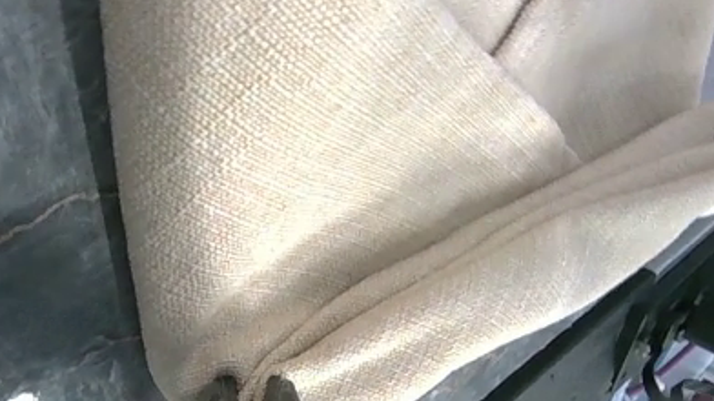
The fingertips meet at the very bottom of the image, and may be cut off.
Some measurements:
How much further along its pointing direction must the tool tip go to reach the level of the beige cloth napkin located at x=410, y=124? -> 5.0 centimeters in the pointing direction.
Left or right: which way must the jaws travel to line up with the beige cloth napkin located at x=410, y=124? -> I'm going with right.
